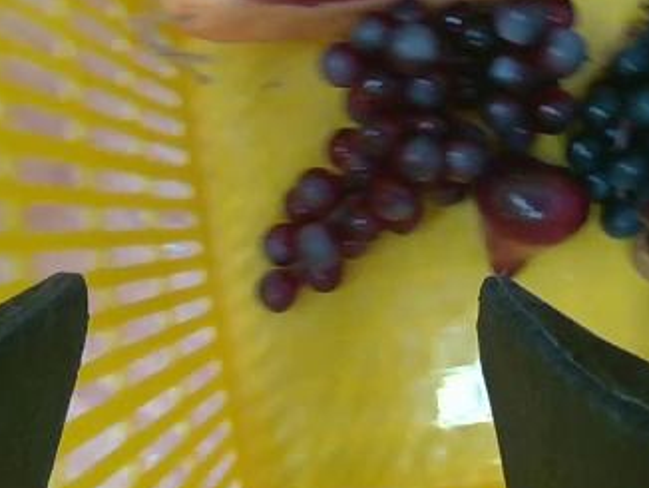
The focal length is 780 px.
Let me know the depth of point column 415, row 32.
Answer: 0.304 m
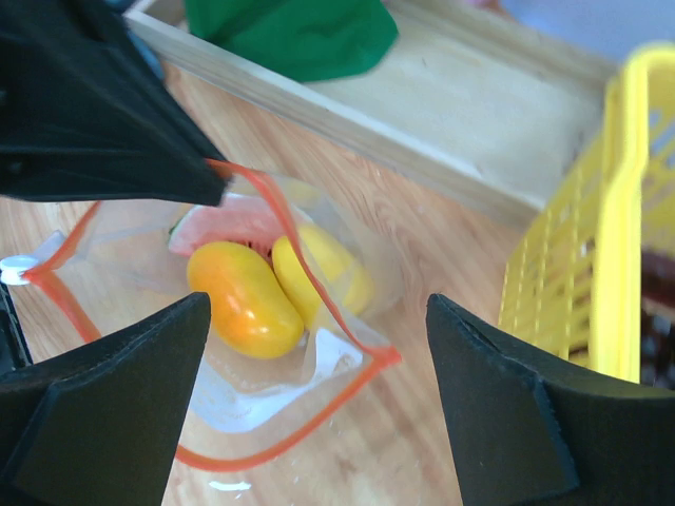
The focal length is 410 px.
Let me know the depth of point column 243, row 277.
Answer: 0.322 m
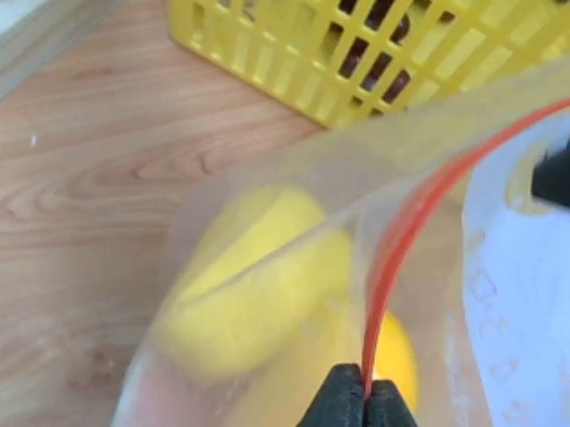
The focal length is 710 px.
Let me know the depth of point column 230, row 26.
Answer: 0.414 m
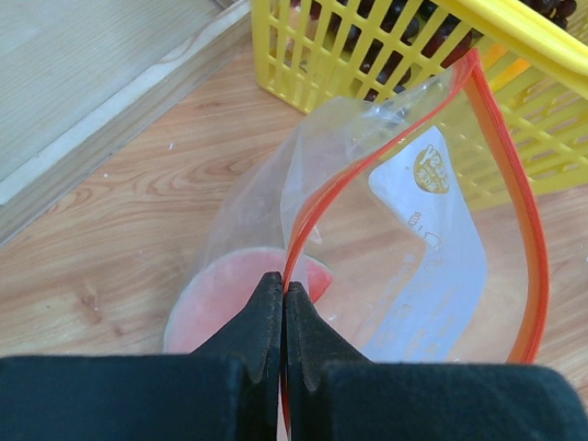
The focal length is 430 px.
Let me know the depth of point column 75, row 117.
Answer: 0.388 m
